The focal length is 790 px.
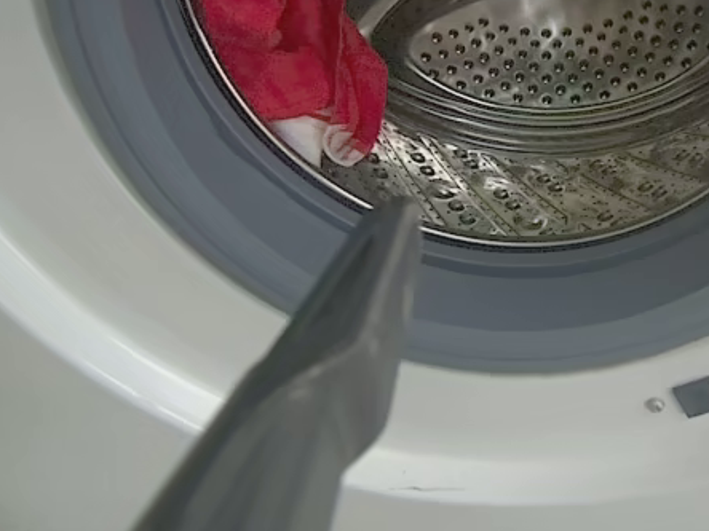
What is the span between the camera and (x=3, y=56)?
1.141 feet

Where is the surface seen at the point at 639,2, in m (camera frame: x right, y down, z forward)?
(0.233, -0.222, 0.622)

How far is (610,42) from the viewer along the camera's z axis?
65.2 centimetres

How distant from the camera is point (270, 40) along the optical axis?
42.4 centimetres

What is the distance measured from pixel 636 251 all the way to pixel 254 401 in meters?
0.340

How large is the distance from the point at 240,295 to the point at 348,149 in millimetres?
130

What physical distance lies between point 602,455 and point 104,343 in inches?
9.82

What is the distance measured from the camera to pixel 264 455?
8.1 centimetres

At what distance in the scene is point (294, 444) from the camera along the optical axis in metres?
0.084

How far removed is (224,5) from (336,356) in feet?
1.119

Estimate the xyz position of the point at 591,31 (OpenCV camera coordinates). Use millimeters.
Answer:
(198, -203, 650)

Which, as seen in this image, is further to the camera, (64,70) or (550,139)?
(550,139)

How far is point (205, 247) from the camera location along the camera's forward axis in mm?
383

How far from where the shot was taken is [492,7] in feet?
2.163

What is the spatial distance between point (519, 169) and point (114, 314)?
0.379m

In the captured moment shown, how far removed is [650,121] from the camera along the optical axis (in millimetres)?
678

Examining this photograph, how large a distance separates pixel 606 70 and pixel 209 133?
413 mm

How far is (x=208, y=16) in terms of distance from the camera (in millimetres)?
404

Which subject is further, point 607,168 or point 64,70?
point 607,168

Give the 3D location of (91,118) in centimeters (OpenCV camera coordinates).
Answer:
(-10.3, -6.1, 35.7)
